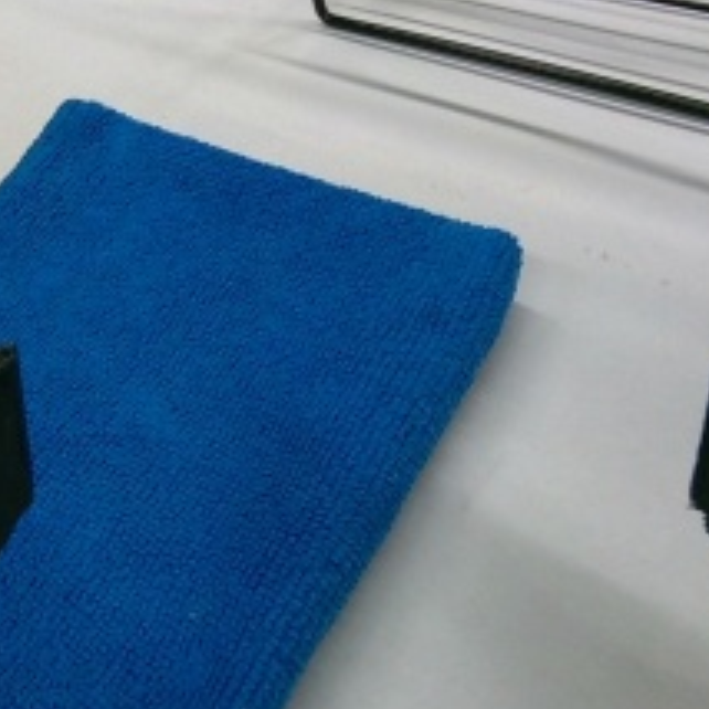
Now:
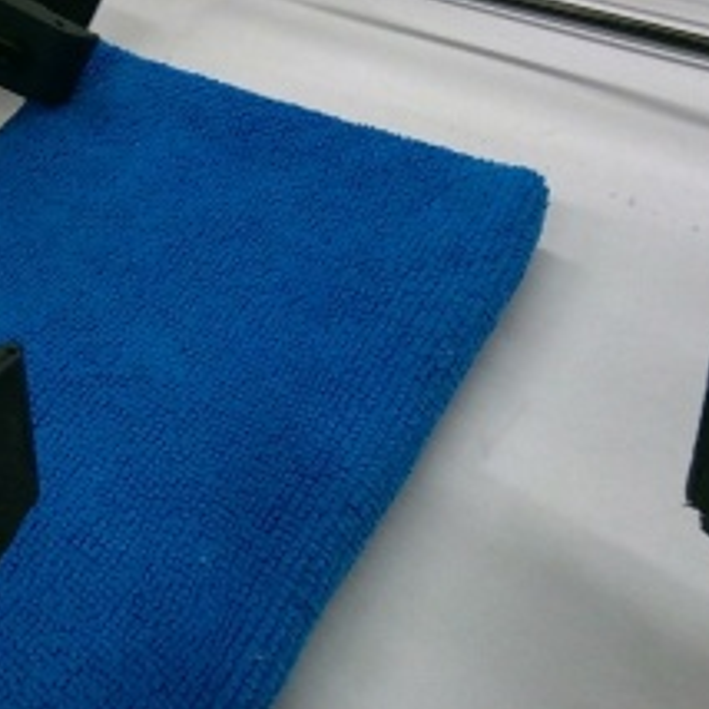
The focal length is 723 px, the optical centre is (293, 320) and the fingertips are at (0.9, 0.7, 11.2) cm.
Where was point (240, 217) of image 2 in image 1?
[229, 277]
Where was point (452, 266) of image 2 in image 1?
[429, 326]
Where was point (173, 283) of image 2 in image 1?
[166, 342]
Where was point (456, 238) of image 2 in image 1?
[433, 298]
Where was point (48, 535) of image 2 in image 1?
[45, 592]
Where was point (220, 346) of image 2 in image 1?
[210, 405]
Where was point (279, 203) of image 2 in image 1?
[267, 263]
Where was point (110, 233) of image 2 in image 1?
[106, 293]
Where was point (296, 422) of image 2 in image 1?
[281, 480]
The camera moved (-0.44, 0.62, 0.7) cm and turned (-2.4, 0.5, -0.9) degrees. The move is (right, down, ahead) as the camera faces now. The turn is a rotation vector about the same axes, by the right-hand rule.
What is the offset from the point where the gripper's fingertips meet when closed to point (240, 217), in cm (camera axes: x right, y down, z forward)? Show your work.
In image 1: (229, 277)
Lens distortion: small
Corrected for the turn = (229, 277) rotated by (2.4, -0.5, 0.9) degrees = (223, 245)
Disparity in y = 245 − 217 = 28 px
Pixels from centre = 245 − 320 = -75 px
Depth = (focal length × move down − pixels from centre × move ahead) ÷ disparity = (723 × 0.62 − (-75) × 0.7) ÷ 28 = (448.26 − (-52.5)) ÷ 28 = 500.76 ÷ 28 = 17.9 cm
Right of the camera = (x − centre x) × depth ÷ focal length = (240 − 293) × 17.9 ÷ 723 = -1.3 cm
Down from the camera = (y − centre y) × depth ÷ focal length = (217 − 320) × 17.9 ÷ 723 = -2.6 cm
Offset = (right, down, depth) − fingertips = (-1.3, -2.6, 17.9) − (0.9, 0.7, 11.2) = (-2.2, -3.3, 6.7) cm
Between the fingers? no
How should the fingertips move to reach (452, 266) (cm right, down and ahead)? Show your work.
In image 1: (429, 326)
Lens distortion: small
Corrected for the turn = (429, 326) rotated by (2.4, -0.5, 0.9) degrees = (423, 298)
Disparity in y = 298 − 266 = 32 px
Pixels from centre = 298 − 320 = -22 px
Depth = (focal length × move down − pixels from centre × move ahead) ÷ disparity = (723 × 0.62 − (-22) × 0.7) ÷ 32 = (448.26 − (-15.4)) ÷ 32 = 463.66 ÷ 32 = 14.5 cm
Right of the camera = (x − centre x) × depth ÷ focal length = (452 − 293) × 14.5 ÷ 723 = 3.2 cm
Down from the camera = (y − centre y) × depth ÷ focal length = (266 − 320) × 14.5 ÷ 723 = -1.1 cm
Offset = (right, down, depth) − fingertips = (3.2, -1.1, 14.5) − (0.9, 0.7, 11.2) = (2.3, -1.8, 3.3) cm
Between the fingers? no
